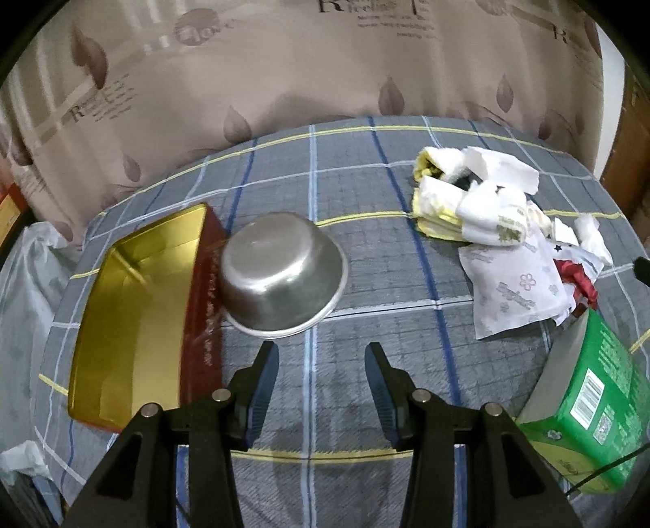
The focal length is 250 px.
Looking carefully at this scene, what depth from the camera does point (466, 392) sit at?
14.1 centimetres

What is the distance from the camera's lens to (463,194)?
0.743 ft

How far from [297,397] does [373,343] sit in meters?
0.085

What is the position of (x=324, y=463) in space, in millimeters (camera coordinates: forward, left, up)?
(132, -2, -121)

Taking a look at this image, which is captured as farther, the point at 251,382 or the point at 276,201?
the point at 276,201

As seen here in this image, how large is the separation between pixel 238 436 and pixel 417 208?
23.6 cm

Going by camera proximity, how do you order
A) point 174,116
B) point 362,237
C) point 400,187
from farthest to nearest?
point 174,116 → point 400,187 → point 362,237

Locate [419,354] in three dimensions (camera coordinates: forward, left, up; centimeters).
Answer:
(16.5, -7.1, -5.5)

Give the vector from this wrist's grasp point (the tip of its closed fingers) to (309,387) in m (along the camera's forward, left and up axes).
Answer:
(0.036, 0.008, -0.042)

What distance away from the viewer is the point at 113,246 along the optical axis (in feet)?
0.813

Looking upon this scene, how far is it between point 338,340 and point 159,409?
13.8cm

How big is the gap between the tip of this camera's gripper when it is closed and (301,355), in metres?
0.058

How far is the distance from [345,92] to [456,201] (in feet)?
0.954

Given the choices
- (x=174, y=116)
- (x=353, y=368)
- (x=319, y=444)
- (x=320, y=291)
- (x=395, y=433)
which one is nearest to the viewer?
(x=395, y=433)

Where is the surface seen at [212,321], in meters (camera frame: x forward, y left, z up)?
(0.192, 0.090, -0.034)

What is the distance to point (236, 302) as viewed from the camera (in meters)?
0.191

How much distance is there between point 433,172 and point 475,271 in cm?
13.6

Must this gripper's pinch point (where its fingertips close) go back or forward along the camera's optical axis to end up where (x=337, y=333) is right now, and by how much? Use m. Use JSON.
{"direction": "forward", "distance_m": 0.057}

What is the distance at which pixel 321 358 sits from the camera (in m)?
0.178

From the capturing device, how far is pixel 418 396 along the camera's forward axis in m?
0.074

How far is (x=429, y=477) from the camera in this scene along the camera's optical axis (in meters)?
0.041

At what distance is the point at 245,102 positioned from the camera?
13.23 inches

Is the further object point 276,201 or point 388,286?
point 276,201

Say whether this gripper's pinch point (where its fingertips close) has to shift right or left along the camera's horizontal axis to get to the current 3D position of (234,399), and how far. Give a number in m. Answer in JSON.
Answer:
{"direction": "left", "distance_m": 0.029}

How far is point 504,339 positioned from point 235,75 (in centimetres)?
50.1

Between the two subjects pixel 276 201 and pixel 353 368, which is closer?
pixel 353 368

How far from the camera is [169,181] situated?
0.407 meters
